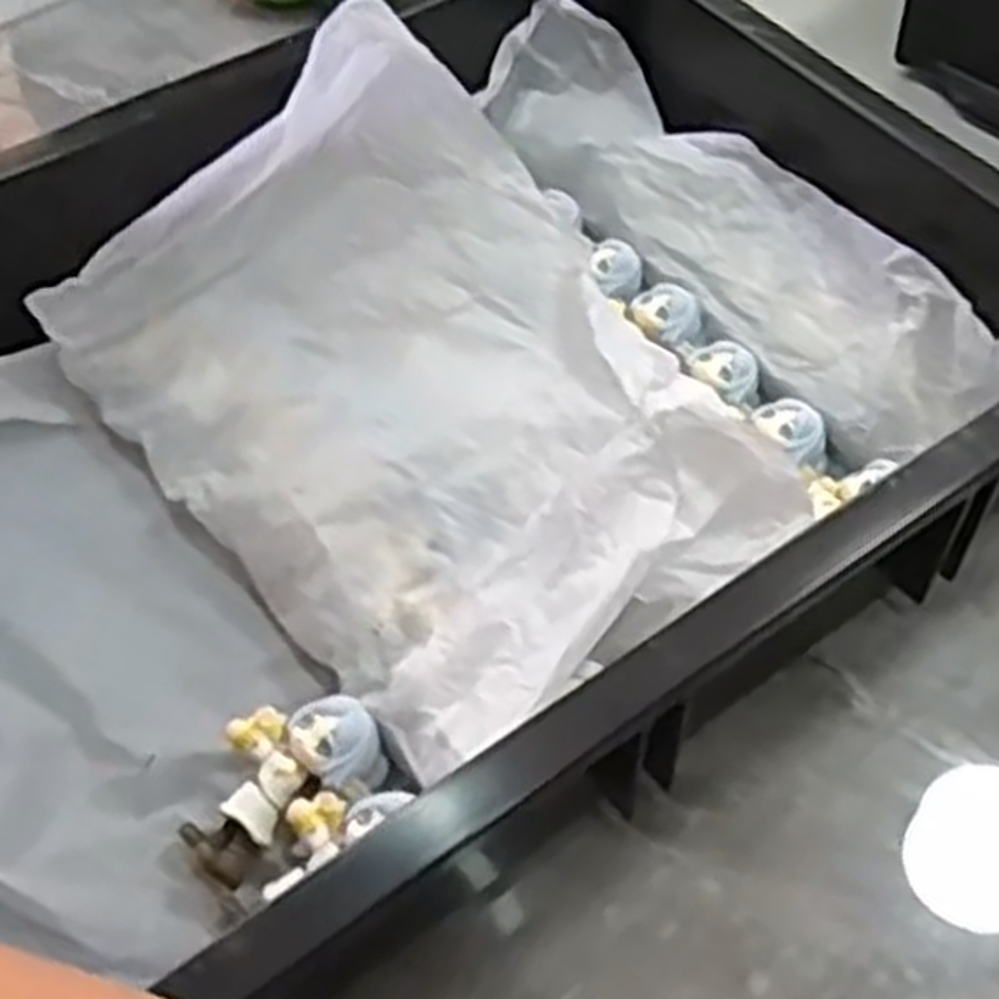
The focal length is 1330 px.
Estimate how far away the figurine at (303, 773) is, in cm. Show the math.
Edge pixels: (179, 833), (385, 754)
True size: about 6.7 cm
Apparent size = sqrt((385 - 179)^2 + (833 - 754)^2) = 221 px
Distance from the camera = focal length * true size / apparent size = 1330 * 6.7 / 221 = 40.3 cm
